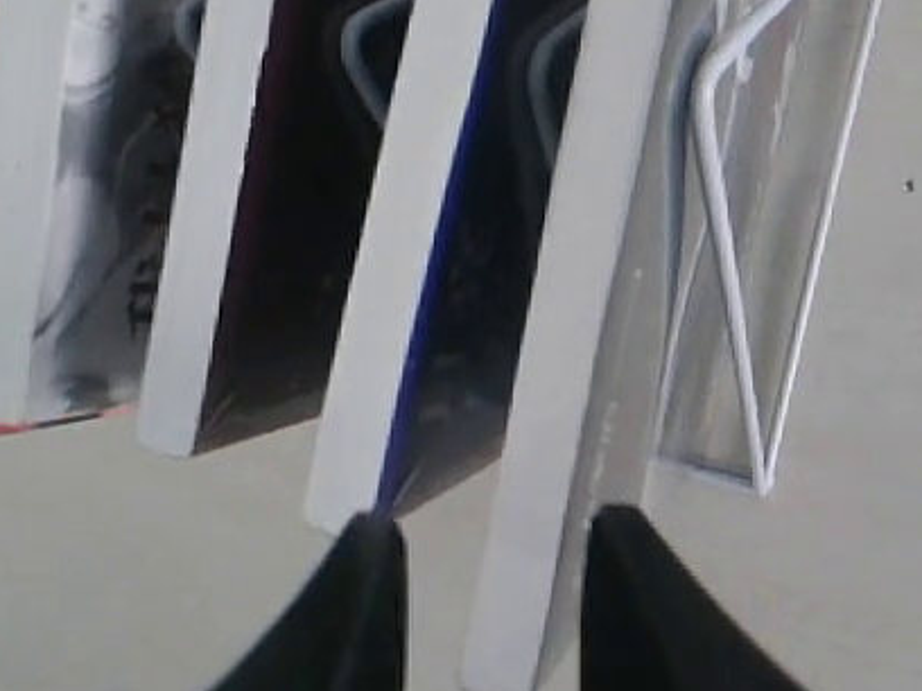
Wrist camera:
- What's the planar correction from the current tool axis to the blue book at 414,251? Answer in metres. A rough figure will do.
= 0.01 left, 0.02 up
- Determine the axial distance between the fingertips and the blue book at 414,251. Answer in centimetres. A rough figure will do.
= 5
